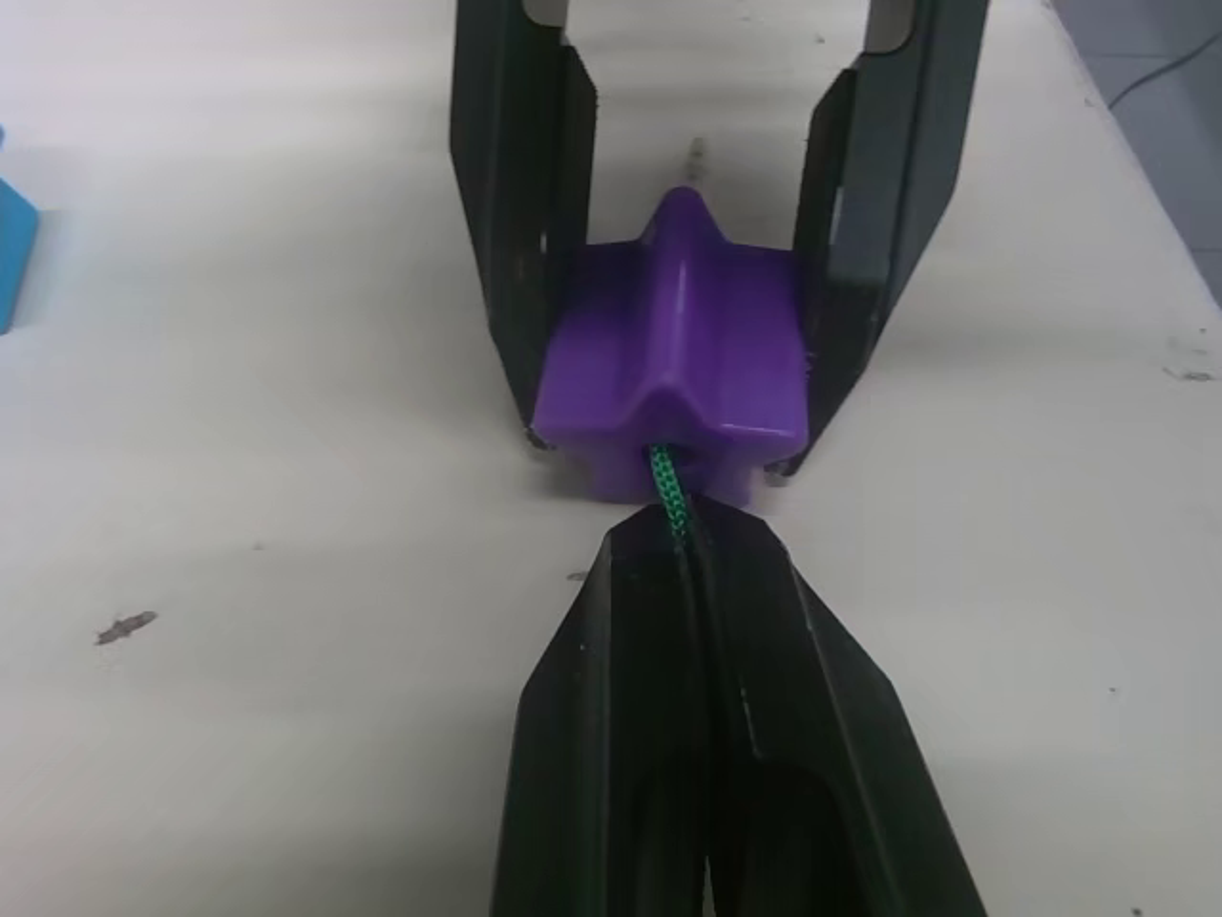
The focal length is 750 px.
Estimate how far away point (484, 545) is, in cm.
10.1
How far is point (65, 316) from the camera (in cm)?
13.0
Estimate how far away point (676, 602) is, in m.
0.07
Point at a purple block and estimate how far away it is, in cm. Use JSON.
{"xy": [669, 363], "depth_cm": 8.2}
